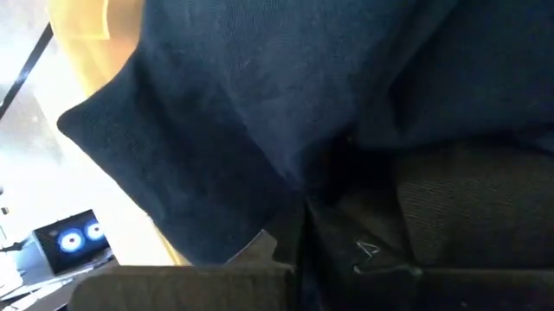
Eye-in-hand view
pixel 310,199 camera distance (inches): 4
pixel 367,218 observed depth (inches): 3
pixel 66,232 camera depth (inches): 52
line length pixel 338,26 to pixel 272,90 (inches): 1
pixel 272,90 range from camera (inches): 3
